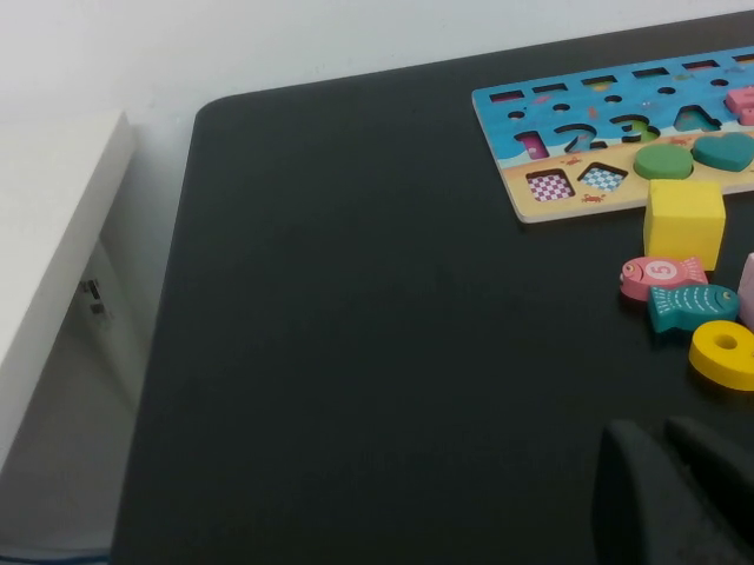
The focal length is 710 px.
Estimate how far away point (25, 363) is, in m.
0.392
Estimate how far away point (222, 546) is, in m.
0.287
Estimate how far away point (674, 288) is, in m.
0.358
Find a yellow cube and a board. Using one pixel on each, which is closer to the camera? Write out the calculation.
Yellow cube: at (685, 220), depth ≈ 37.0 cm
Board: at (567, 134), depth ≈ 50.3 cm
Depths: 37.0 < 50.3
Closer to the camera: yellow cube
